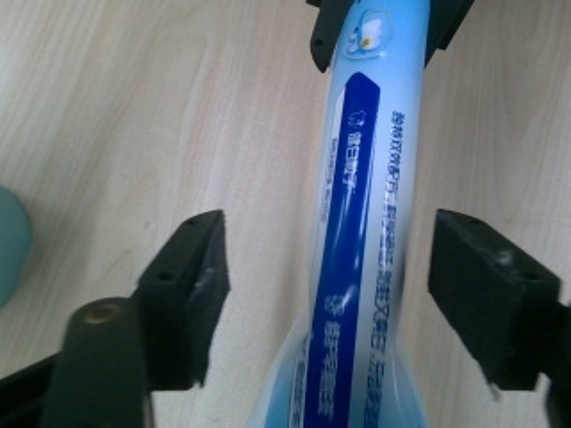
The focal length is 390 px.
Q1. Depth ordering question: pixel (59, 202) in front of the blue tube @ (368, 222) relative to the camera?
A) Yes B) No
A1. B) No

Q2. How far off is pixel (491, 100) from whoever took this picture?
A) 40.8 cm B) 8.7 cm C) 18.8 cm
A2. C) 18.8 cm

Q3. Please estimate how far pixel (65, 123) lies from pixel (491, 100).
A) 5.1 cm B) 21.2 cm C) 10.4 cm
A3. B) 21.2 cm

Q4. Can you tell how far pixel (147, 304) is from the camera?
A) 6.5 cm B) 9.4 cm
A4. A) 6.5 cm

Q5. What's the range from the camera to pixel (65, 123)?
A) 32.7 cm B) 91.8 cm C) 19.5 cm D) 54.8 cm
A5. C) 19.5 cm

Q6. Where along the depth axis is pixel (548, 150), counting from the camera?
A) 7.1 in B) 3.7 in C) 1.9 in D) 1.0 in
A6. A) 7.1 in

